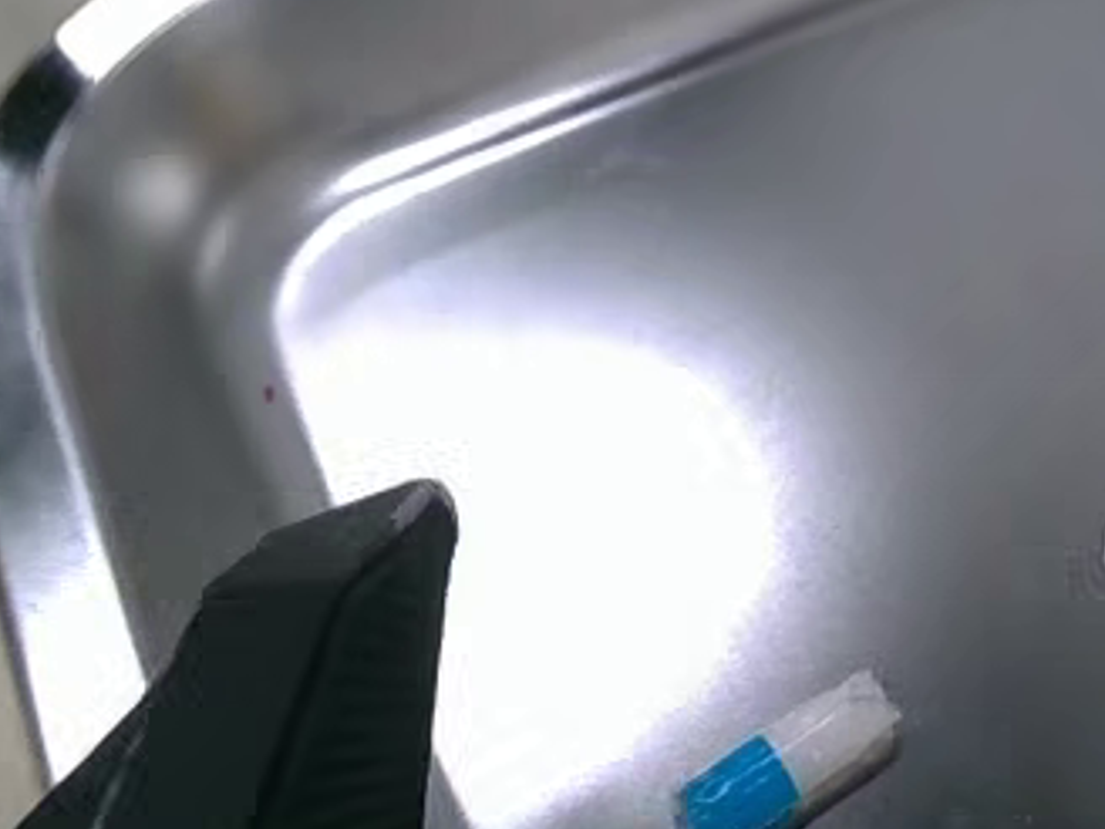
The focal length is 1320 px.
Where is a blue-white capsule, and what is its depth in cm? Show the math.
Position in the image: (783, 776)
Opposite edges: (752, 731), (813, 816)
Size in the image = √((813 - 752)² + (816 - 731)²) = 105 px
True size ≈ 1.0 cm
Distance from the camera = focal length × true size / size in the image = 1320 × 1.0 / 105 = 12.6 cm
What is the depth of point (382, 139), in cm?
16.8
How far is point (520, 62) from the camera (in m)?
0.171
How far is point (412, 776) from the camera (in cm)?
9.2
